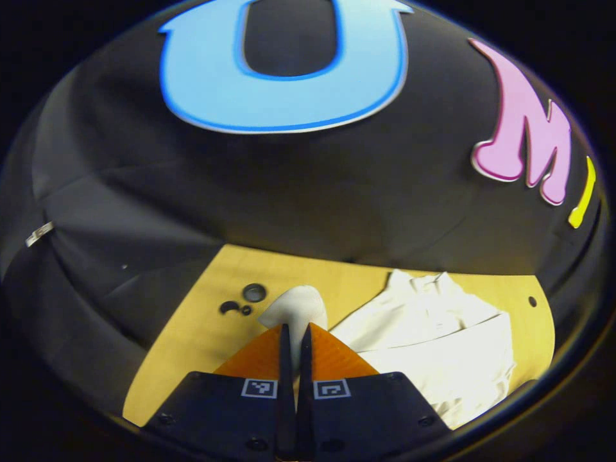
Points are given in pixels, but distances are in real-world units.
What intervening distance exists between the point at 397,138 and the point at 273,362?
26.4 centimetres

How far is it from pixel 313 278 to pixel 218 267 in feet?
0.746

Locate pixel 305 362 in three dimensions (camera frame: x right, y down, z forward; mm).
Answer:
(0, 78, 88)

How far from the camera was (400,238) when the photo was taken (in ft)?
1.149

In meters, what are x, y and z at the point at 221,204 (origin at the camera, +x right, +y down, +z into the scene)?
(-0.154, -0.055, 0.342)

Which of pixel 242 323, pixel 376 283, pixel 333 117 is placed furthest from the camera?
pixel 376 283

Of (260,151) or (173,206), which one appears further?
(173,206)

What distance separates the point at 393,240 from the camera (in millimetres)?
358

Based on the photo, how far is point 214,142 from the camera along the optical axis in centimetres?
23.8

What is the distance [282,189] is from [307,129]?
0.372 feet

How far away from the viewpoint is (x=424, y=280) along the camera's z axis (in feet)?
1.376

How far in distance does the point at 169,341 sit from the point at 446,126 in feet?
1.951

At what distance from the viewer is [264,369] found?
3.06 inches

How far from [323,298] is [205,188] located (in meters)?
0.324

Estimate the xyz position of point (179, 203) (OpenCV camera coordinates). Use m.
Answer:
(-0.252, -0.063, 0.346)

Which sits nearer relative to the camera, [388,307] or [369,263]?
[388,307]

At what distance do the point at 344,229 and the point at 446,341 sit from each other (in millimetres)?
330

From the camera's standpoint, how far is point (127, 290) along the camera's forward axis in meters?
0.382

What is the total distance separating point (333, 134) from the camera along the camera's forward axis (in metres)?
0.216

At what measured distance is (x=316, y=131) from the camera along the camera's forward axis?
0.216m

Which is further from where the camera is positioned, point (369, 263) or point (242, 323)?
point (369, 263)

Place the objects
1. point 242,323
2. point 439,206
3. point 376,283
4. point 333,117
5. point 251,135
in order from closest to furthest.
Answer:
point 333,117 < point 251,135 < point 439,206 < point 242,323 < point 376,283

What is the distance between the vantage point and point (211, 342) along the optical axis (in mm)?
292
